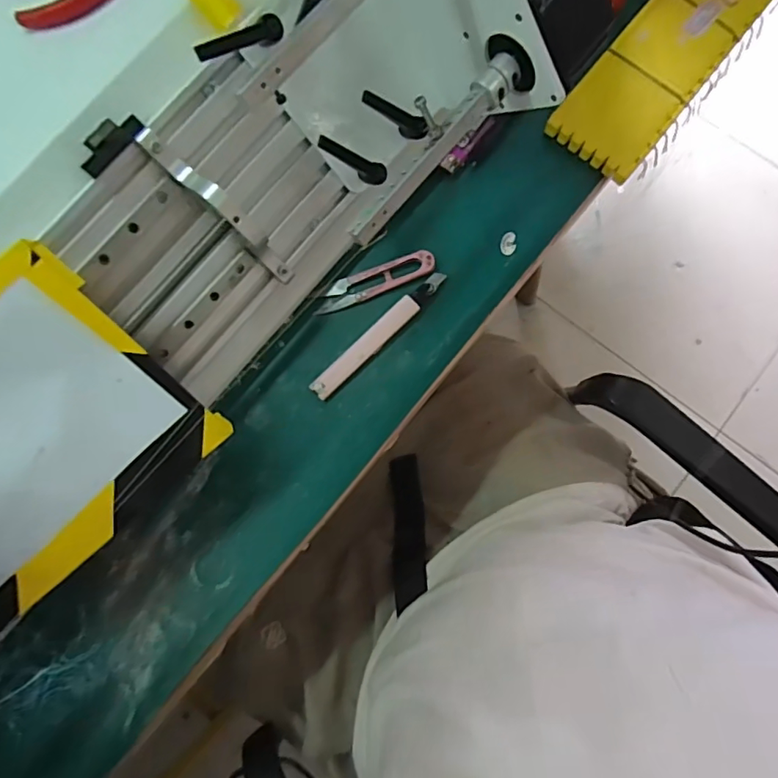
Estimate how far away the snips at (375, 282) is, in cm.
41.5
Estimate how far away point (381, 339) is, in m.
0.401
